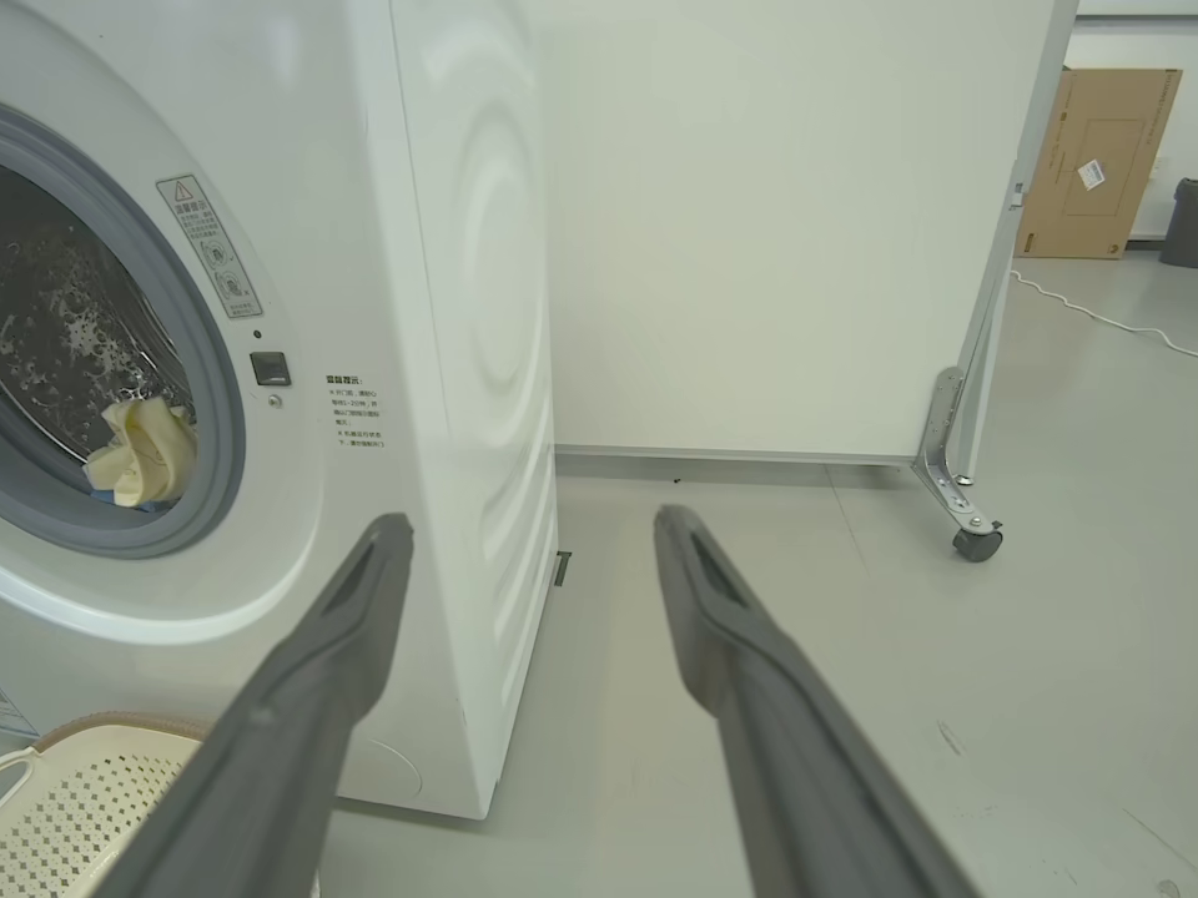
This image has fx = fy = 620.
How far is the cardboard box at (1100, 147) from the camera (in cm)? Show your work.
True size ≈ 62.7 cm
Opposite edges: (1069, 257), (1123, 70)
Size in pixels = √((1123 - 1069)² + (257 - 70)²) = 195 px
Depth = focal length × true size / size in pixels = 620 × 62.7 / 195 = 199.4 cm
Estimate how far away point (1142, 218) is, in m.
2.389
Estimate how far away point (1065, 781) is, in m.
0.585
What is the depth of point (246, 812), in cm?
6.2
